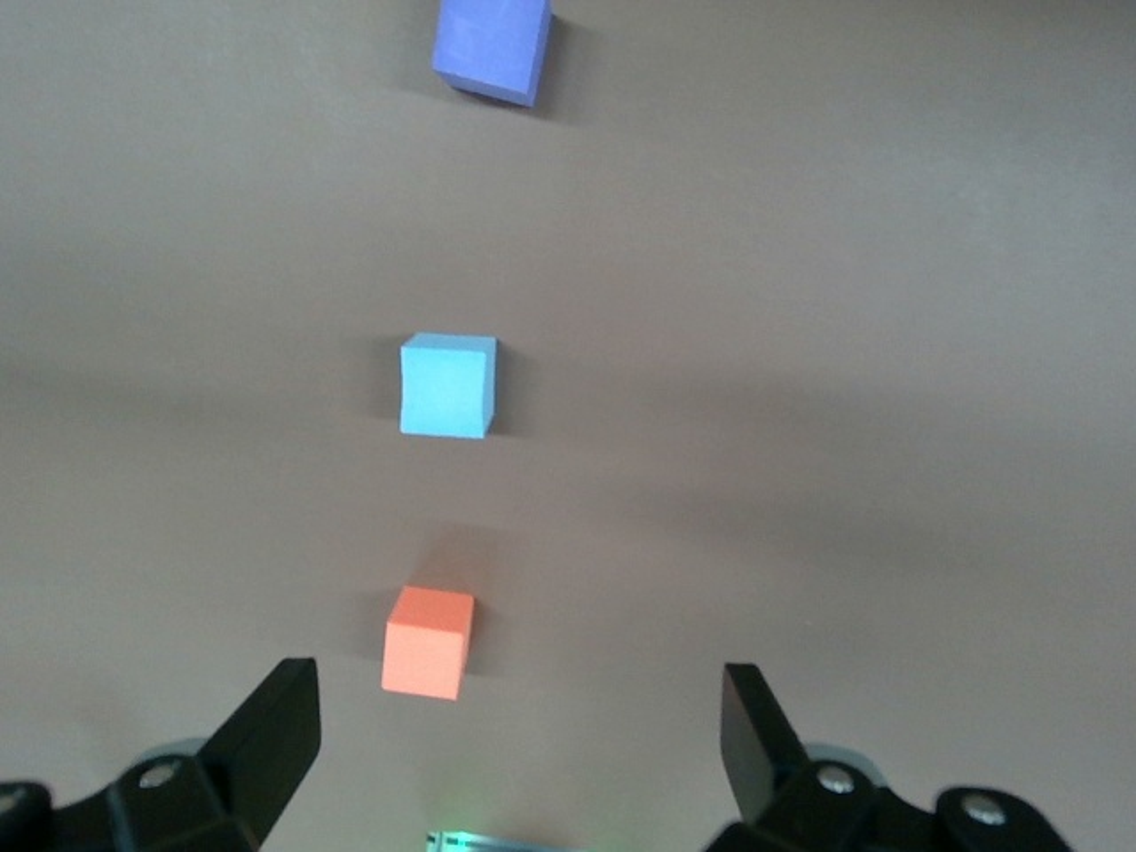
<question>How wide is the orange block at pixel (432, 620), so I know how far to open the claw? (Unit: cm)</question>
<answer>Roughly 6.4 cm.</answer>
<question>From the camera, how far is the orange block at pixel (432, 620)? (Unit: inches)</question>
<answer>It's about 21.7 in away.</answer>
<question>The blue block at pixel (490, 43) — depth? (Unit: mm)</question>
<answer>Around 411 mm.</answer>
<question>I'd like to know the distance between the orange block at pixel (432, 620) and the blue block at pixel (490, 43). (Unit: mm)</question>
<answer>Roughly 416 mm in a straight line.</answer>
